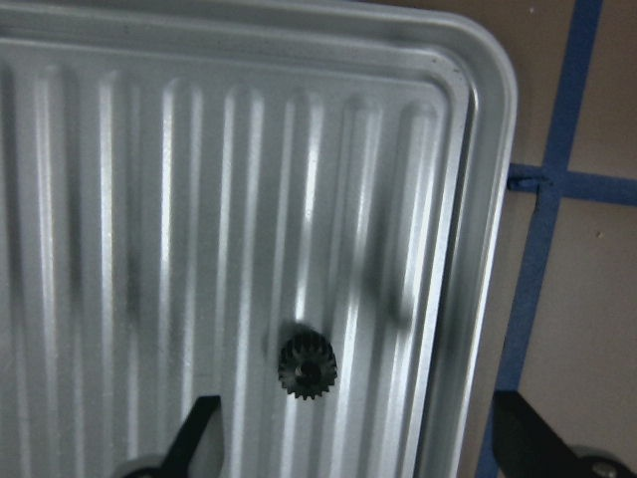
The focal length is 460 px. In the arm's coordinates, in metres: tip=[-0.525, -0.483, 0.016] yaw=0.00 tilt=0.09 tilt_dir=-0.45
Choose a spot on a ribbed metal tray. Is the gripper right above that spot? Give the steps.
Ribbed metal tray: at (229, 174)
Spot straight below the gripper: (347, 380)
Gap right in the picture ≈ -0.041 m
Gap up in the picture ≈ 0.079 m
Picture right, in the arm's axes = (cos(yaw), sin(yaw)) = (cos(0.00), sin(0.00)) = (1.000, 0.000)
Picture up, in the arm's axes = (-sin(yaw), cos(yaw)) = (0.000, 1.000)
Move = gap right * picture right + gap up * picture up = -0.041 * (1.000, 0.000) + 0.079 * (0.000, 1.000) = (-0.041, 0.079) m
Target = tip + move = (-0.525, -0.483) + (-0.041, 0.079) = (-0.566, -0.404) m
Length of the move = sqrt((-0.041)^2 + 0.079^2) = 0.089 m
Lined up (within 0.02 m)? 0.089 >= 0.02, so no
